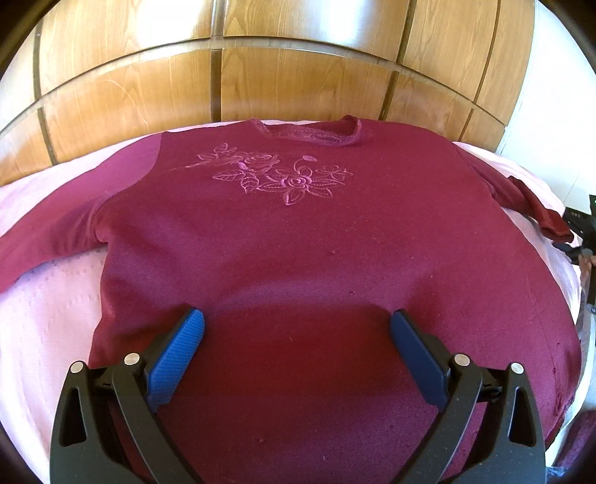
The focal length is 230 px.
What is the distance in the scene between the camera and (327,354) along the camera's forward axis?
0.327ft

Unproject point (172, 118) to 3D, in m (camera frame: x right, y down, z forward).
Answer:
(-0.230, -0.238, 0.329)

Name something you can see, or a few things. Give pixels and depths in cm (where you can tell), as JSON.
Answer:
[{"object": "white wall", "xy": [551, 112]}, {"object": "wooden panelled headboard", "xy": [298, 82], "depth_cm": 36.0}, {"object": "pink bedsheet", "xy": [48, 335]}, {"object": "dark red long-sleeved sweater", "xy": [298, 242], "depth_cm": 13.3}]

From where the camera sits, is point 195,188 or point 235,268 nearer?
point 235,268

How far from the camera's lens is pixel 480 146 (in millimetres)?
640

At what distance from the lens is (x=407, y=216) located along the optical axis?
0.16 metres

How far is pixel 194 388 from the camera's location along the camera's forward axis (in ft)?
0.27

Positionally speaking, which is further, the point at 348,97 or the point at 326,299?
the point at 348,97

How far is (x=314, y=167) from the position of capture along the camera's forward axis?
0.593 ft

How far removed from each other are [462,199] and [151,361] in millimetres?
270

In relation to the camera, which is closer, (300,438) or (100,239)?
(300,438)

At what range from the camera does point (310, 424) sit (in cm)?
7.7

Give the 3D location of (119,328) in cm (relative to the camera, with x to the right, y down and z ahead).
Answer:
(-9.0, 4.1, 8.6)

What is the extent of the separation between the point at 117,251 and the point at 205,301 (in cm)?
6.3

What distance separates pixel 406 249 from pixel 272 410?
12.3cm

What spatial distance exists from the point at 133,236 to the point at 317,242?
113 millimetres

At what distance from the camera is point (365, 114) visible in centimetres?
45.7

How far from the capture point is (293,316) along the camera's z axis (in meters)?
0.11
